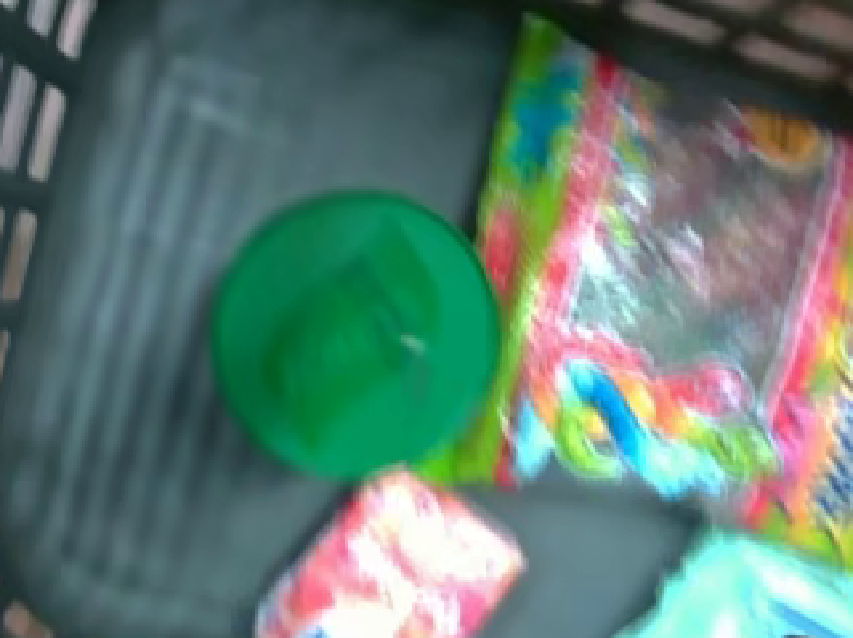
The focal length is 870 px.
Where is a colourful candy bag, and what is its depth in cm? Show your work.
Position in the image: (745, 256)
Opposite edges: (678, 495), (793, 117)
Size in pixels = sqrt((793 - 678)^2 + (495 - 117)^2) = 395 px
True size: about 11.6 cm
Distance = focal length * true size / size in pixels = 870 * 11.6 / 395 = 25.5 cm
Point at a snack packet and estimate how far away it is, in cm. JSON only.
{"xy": [389, 594], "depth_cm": 26.0}
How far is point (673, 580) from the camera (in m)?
0.289
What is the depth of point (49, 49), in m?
0.226
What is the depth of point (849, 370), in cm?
25.2
